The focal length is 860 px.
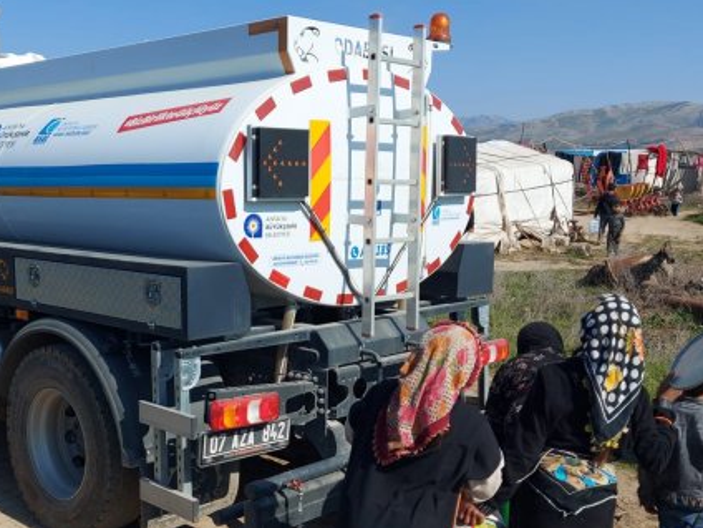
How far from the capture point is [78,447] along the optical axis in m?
5.04

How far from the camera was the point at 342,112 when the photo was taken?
4.55m

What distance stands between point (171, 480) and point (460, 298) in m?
2.35

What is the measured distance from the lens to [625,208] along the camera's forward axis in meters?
31.0

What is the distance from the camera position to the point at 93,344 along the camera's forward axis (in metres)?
4.54

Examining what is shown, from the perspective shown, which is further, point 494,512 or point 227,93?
point 227,93

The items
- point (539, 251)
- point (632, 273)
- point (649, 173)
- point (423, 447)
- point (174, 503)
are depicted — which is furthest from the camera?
point (649, 173)

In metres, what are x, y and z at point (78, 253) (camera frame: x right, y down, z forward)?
(-1.54, -0.06, 4.76)

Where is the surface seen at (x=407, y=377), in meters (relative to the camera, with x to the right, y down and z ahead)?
(0.19, 0.41, 3.10)

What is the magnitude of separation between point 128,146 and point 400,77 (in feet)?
5.10

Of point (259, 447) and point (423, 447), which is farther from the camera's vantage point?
point (259, 447)

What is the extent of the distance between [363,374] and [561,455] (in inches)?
59.6

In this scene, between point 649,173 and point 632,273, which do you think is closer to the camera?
point 632,273

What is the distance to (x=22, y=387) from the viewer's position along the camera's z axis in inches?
197

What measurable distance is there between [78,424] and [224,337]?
1.21 m

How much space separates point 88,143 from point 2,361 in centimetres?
147

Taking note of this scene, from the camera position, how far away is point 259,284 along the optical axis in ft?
14.6

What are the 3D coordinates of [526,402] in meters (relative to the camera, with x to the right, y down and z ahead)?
(0.67, 0.54, 3.41)

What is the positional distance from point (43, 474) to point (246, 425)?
1647 mm

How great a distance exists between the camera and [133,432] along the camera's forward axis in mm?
4341

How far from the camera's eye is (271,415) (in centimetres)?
430

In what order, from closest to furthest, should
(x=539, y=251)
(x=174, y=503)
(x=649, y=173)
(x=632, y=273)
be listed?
(x=174, y=503)
(x=632, y=273)
(x=539, y=251)
(x=649, y=173)

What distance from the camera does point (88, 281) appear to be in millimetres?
4511
